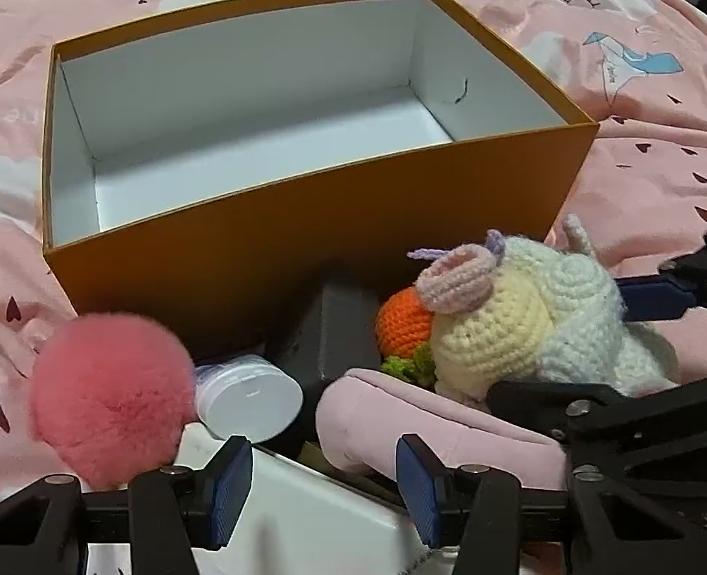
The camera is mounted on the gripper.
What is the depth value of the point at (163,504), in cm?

about 8.2 cm

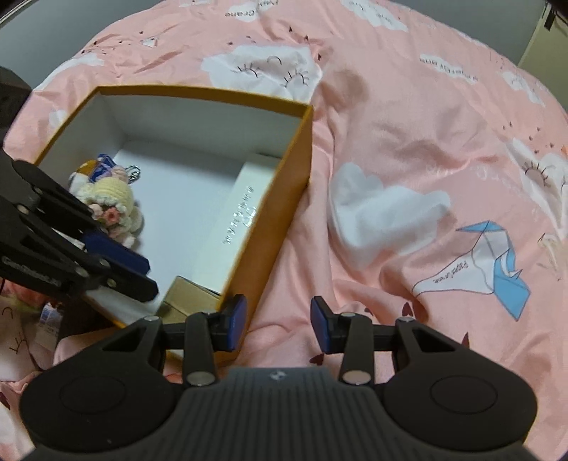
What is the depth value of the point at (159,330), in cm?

about 8.1 cm

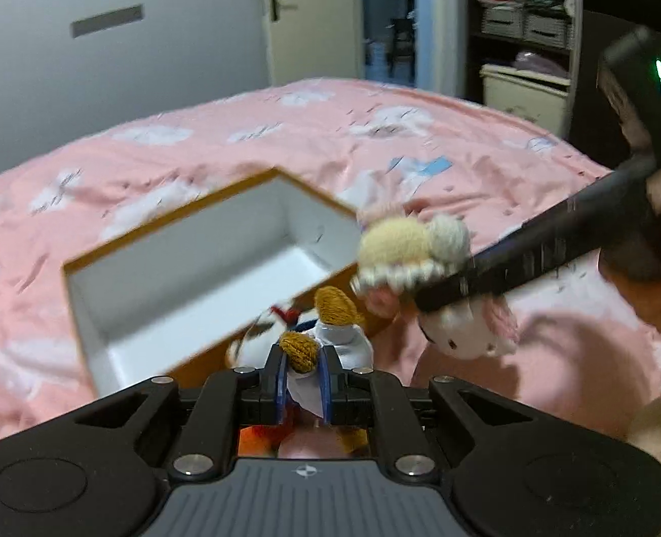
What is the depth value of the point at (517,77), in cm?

about 176.7 cm

